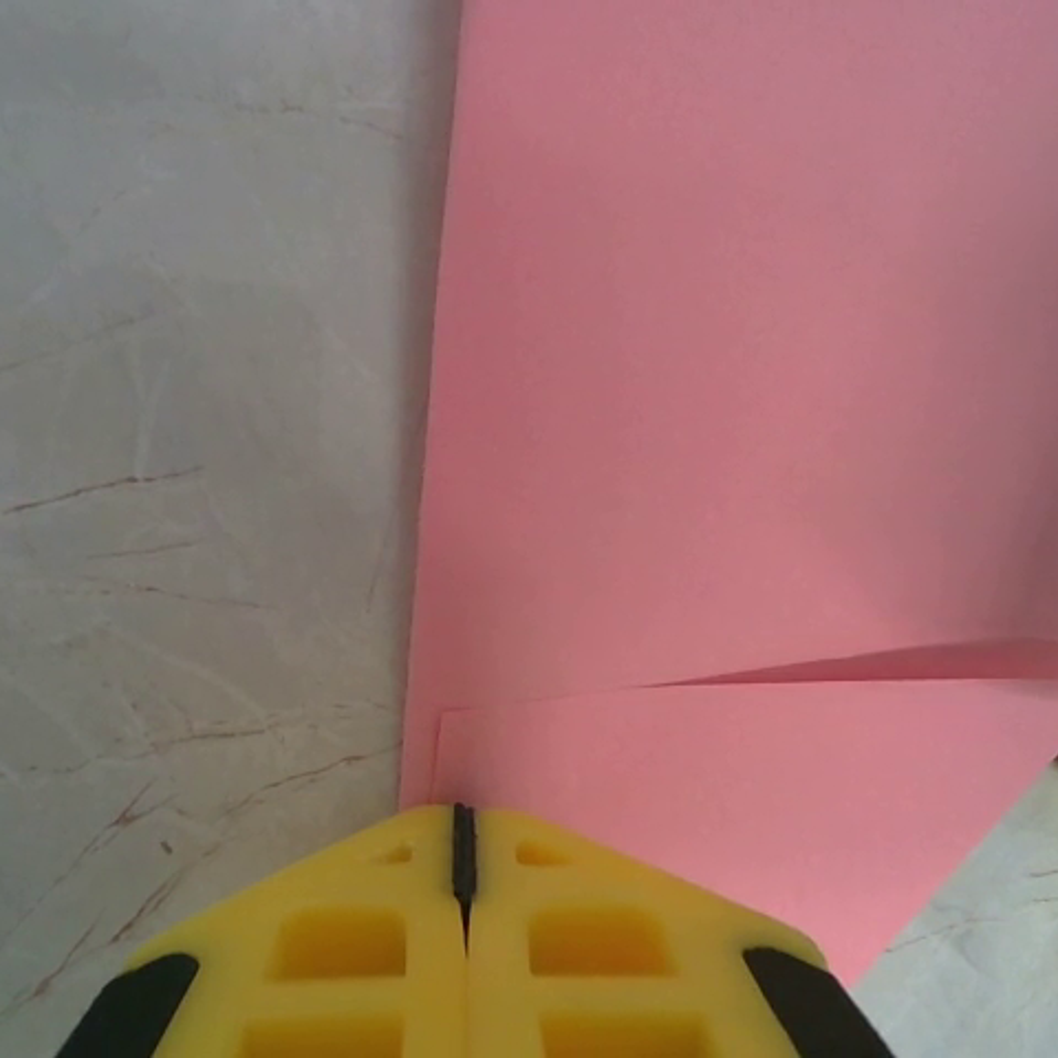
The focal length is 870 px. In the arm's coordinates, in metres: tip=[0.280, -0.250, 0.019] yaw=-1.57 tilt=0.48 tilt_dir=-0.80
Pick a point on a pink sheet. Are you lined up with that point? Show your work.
Pink sheet: at (792, 258)
Spot straight below the gripper: (458, 848)
Offset right in the image ≈ 0.038 m
Offset up in the image ≈ 0.065 m
Image right, in the arm's axes = (cos(yaw), sin(yaw)) = (cos(-1.57), sin(-1.57)) = (0.001, -1.000)
Image up, in the arm's axes = (-sin(yaw), cos(yaw)) = (1.000, 0.001)
Move = offset right * image right + offset up * image up = 0.038 * (0.001, -1.000) + 0.065 * (1.000, 0.001) = (0.065, -0.038) m
New position = tip + move = (0.280, -0.250) + (0.065, -0.038) = (0.345, -0.288) m
Distance to move = sqrt(0.065^2 + (-0.038)^2) = 0.075 m
Lined up (within 0.02 m)? 0.075 >= 0.02, so no
